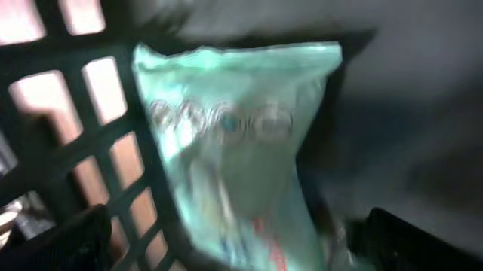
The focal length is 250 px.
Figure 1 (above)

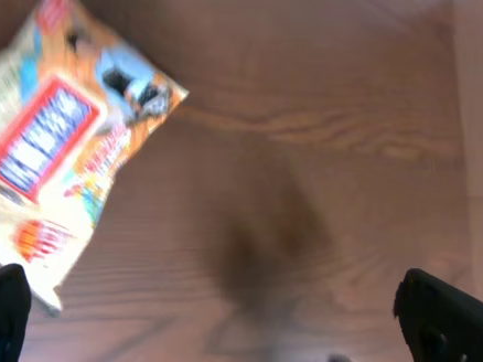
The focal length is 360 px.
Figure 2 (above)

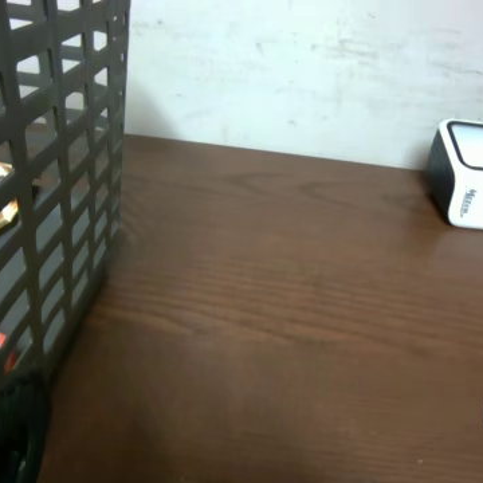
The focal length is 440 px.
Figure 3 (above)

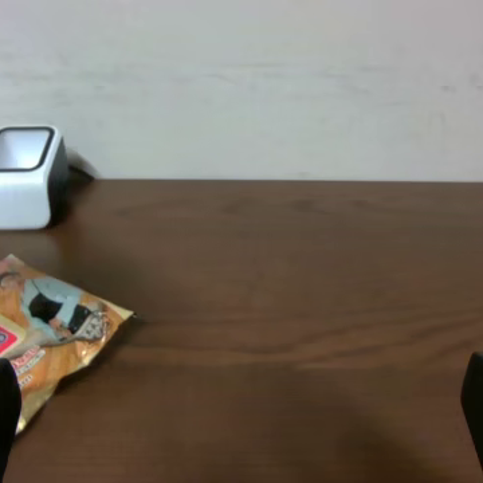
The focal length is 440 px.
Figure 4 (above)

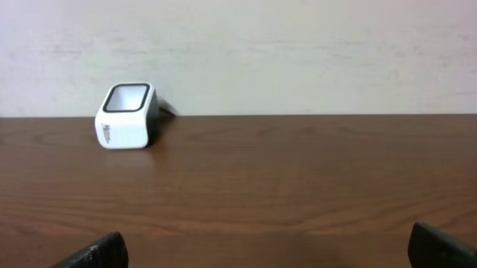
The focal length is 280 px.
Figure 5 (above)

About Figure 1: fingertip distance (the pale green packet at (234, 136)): 36 mm
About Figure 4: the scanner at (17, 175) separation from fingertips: 440 mm
